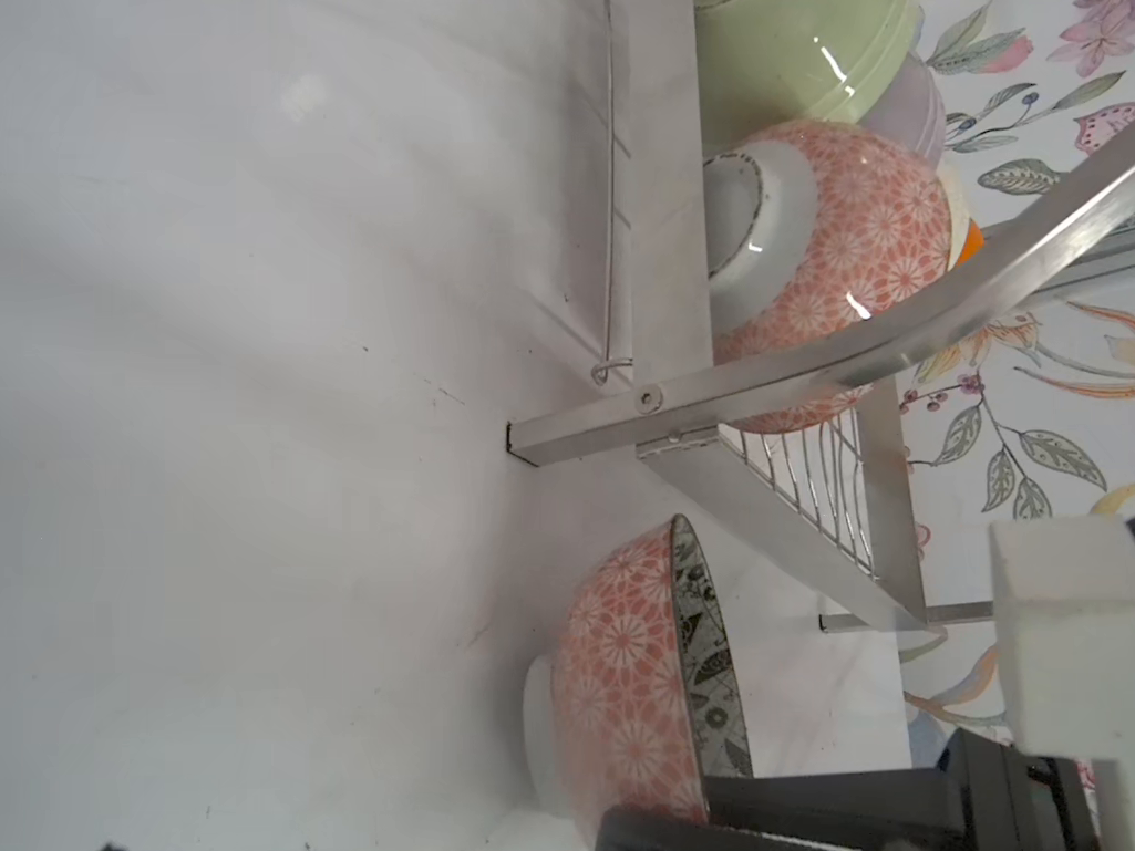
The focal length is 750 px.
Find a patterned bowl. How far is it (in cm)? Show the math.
Pixel: (825, 207)
Edge pixels: (708, 253), (948, 198)
Apparent size = √((948 - 708)² + (253 - 198)²) = 246 px
Actual size ≈ 8.2 cm
Depth = focal length × actual size / apparent size = 750 × 8.2 / 246 = 25.0 cm
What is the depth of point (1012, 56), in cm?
61.4
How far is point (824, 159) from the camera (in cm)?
25.4
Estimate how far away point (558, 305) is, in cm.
31.3
